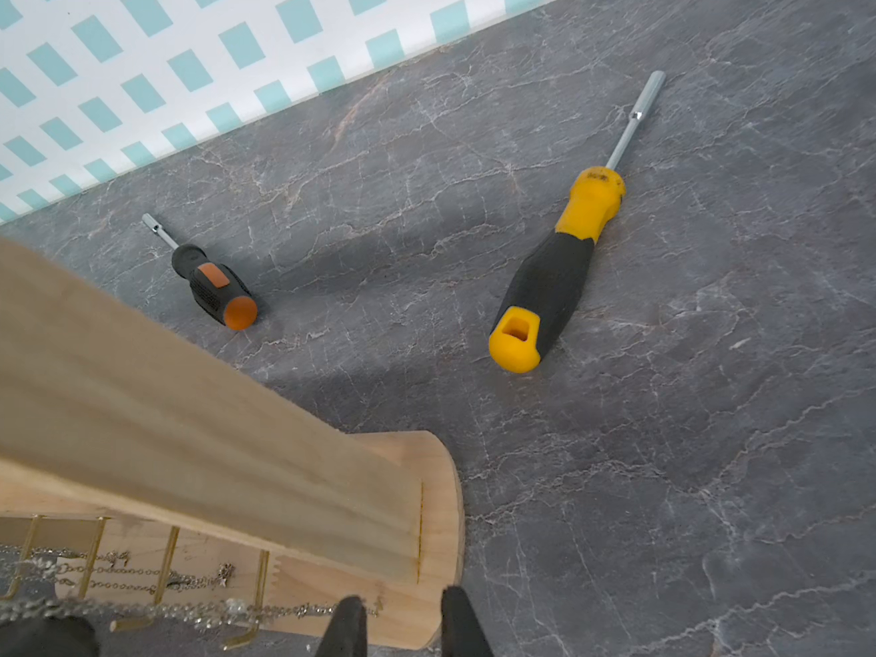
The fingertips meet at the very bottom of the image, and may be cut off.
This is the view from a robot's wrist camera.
To line the gripper up with the yellow-and-black screwdriver, it needs to move 0.07 m to the right.
The side offset from the fingertips to the orange-black nut driver seen at <220, 293> works out to 0.12 m to the left.
To line the gripper up with the yellow-and-black screwdriver in its own frame, it must move 0.03 m up.
